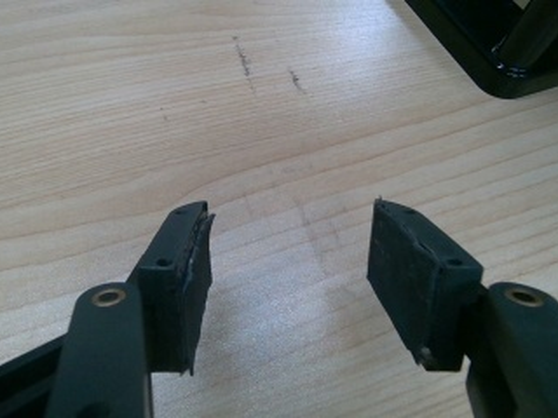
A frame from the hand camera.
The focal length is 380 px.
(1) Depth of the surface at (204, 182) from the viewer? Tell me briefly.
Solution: Estimated at 5.9 inches.
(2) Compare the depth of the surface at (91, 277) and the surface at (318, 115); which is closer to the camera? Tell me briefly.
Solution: The closer one is the surface at (91, 277).
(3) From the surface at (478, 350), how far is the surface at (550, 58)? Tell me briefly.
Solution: About 6.5 inches apart.
